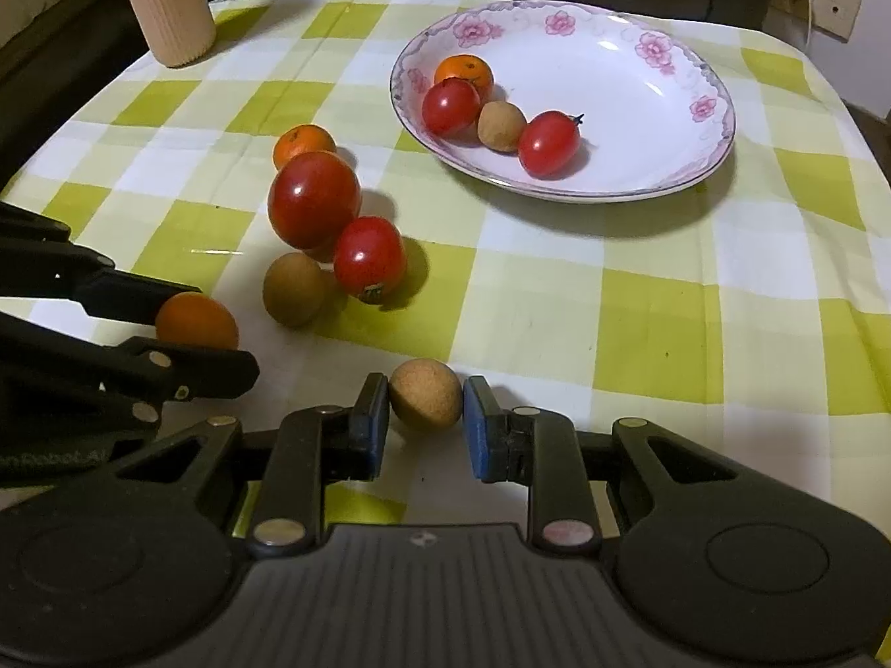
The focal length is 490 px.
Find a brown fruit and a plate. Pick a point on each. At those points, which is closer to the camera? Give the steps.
Brown fruit: pixel (424, 394), depth ≈ 13.4 cm
Plate: pixel (668, 184), depth ≈ 18.3 cm
Comparison: 13.4 < 18.3
Answer: brown fruit
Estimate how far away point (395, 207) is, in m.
0.233
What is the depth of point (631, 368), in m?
0.176
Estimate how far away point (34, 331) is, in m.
0.089
